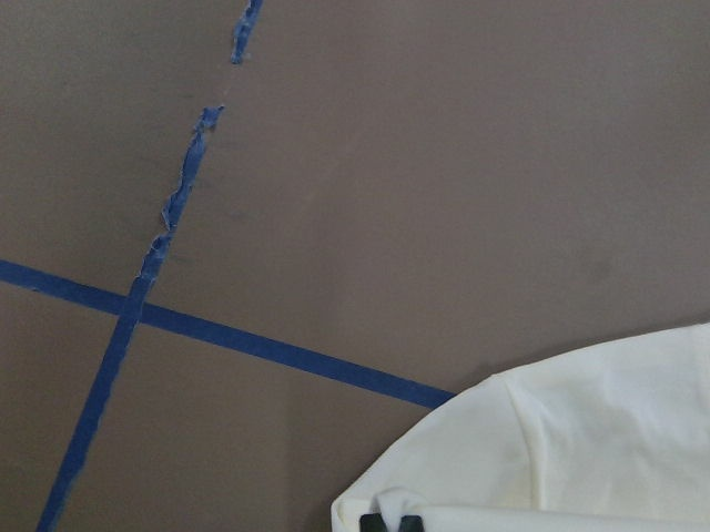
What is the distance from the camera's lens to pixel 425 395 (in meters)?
0.251

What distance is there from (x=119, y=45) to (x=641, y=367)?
32.3 centimetres

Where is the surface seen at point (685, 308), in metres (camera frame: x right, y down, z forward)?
(0.172, 0.021, 0.269)

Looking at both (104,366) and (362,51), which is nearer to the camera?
(104,366)

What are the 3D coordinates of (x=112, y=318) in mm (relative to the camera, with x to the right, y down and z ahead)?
(-118, 24, 250)

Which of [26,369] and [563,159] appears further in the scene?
[563,159]

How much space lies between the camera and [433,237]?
0.269 m

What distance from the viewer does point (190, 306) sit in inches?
10.01

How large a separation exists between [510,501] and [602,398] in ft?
0.220

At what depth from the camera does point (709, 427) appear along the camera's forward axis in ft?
0.817

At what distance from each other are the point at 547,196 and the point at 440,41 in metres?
0.108

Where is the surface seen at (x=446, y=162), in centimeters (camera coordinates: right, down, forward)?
(4.9, -5.8, 27.9)

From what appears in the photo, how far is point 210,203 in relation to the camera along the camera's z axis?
0.875 ft

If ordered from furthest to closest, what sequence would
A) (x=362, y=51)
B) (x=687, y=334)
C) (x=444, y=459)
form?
(x=362, y=51) > (x=687, y=334) > (x=444, y=459)

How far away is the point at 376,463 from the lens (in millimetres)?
237

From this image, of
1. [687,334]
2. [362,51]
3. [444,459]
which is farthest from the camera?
[362,51]

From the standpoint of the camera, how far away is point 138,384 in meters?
0.245

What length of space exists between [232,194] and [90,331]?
3.78 inches

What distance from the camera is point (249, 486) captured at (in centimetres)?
23.7

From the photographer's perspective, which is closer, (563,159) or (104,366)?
(104,366)

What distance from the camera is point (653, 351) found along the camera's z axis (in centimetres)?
25.8

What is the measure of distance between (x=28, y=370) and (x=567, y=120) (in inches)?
12.07

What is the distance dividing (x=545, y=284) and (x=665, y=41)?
6.75 inches
